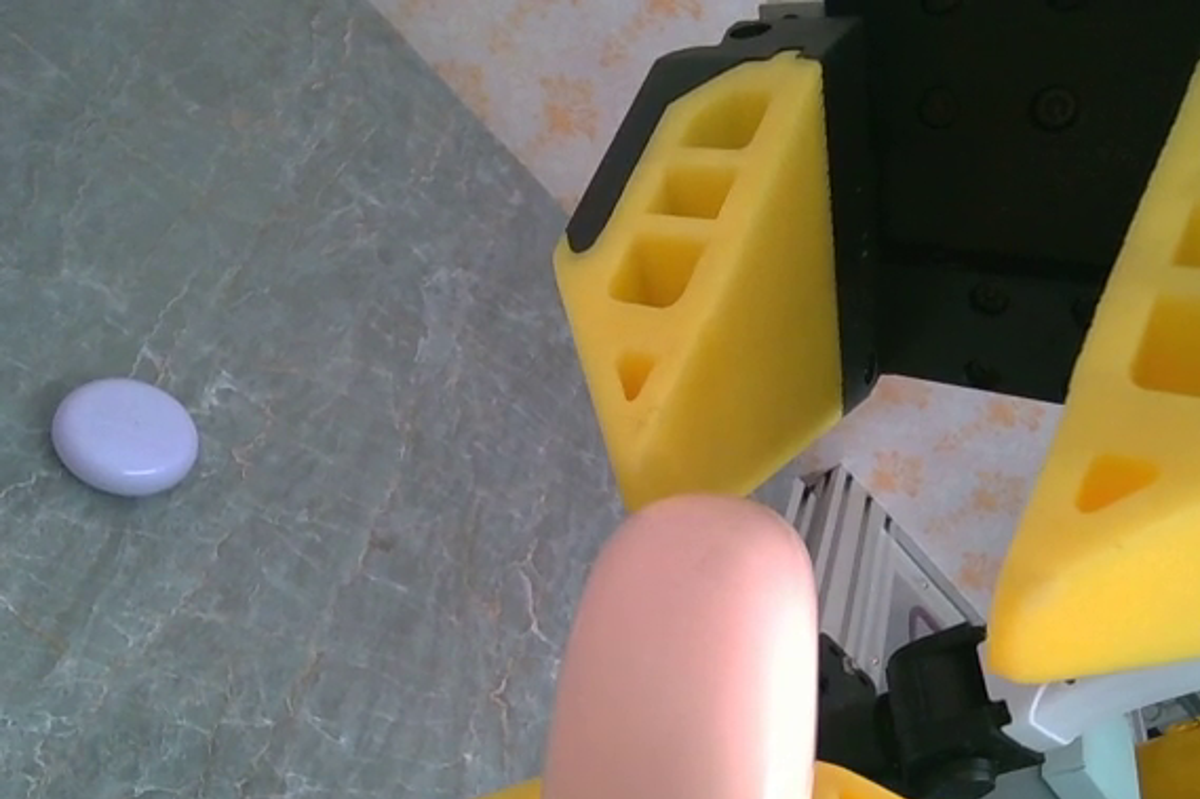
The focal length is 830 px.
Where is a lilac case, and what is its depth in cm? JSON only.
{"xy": [123, 437], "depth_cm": 31.8}
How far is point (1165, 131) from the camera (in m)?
0.108
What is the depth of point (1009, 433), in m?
0.717
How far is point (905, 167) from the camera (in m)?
0.128
